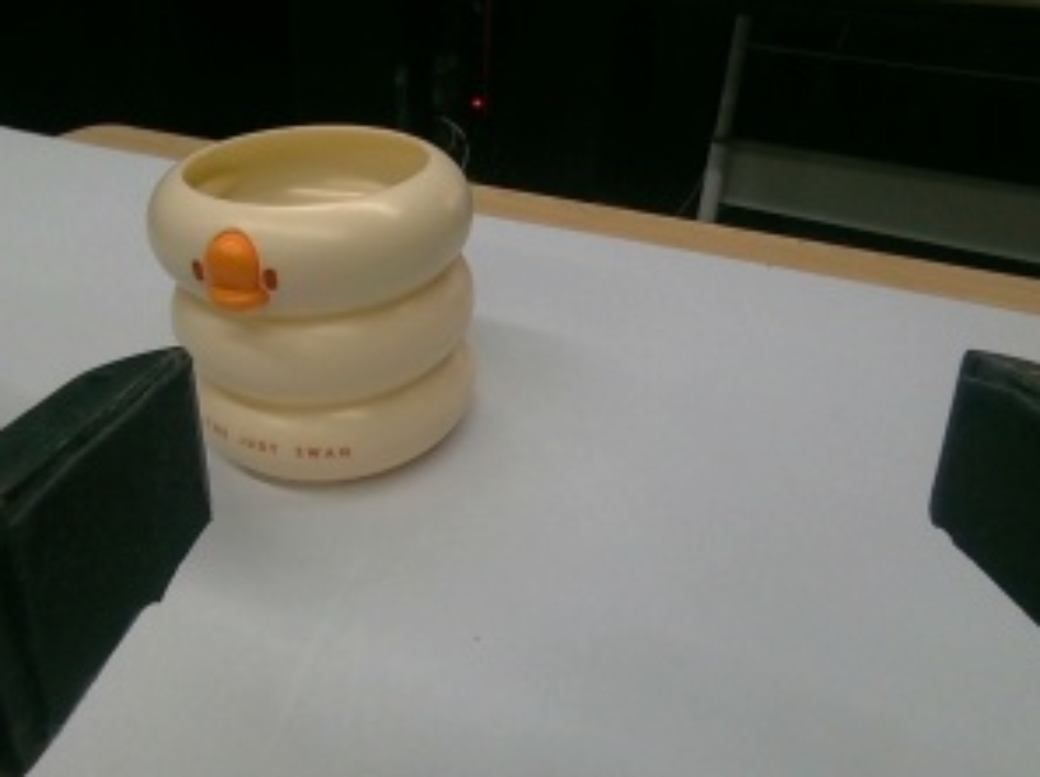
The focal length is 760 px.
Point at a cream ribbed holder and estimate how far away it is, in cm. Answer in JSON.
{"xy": [309, 218], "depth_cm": 20.8}
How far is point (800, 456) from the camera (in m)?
0.274
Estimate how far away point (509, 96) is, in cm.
190.3
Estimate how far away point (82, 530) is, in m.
0.067
